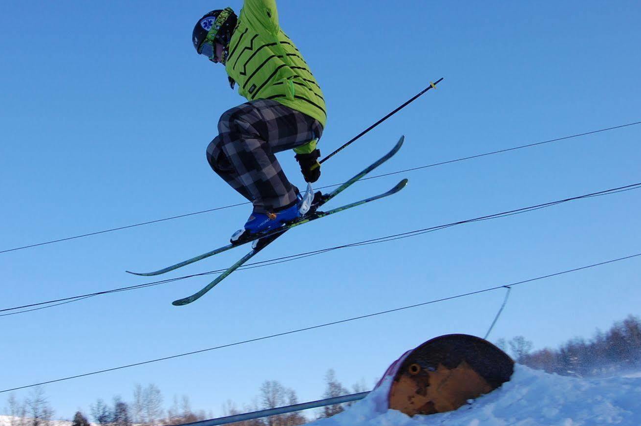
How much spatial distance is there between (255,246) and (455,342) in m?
1.90

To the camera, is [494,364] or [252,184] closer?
[494,364]

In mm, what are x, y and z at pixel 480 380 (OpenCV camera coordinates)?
(803, 842, 3374)

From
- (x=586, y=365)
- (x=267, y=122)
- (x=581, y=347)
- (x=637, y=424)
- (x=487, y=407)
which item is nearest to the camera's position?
(x=637, y=424)

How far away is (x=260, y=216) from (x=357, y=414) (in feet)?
5.34

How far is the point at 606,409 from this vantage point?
274 cm

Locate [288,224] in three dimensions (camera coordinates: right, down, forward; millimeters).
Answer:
(-239, 79, 4586)

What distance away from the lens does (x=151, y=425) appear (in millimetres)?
36349

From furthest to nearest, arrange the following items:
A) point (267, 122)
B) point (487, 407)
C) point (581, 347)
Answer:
point (581, 347)
point (267, 122)
point (487, 407)

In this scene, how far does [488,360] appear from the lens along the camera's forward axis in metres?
3.43

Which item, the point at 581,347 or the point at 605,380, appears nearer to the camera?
the point at 605,380

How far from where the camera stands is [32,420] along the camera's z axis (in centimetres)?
4295

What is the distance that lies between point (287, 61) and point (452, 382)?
7.34 ft

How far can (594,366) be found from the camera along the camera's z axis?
871 centimetres

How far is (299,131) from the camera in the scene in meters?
4.30

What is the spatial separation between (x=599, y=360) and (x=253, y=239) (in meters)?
7.56

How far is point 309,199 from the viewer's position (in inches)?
182

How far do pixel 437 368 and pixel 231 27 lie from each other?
270 centimetres

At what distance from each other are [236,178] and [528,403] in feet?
7.26

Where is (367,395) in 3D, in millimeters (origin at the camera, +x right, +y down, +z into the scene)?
(242, 979, 3521)

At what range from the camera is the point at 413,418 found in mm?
3218

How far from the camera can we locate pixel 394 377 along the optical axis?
332 centimetres

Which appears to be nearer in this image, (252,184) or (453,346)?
(453,346)
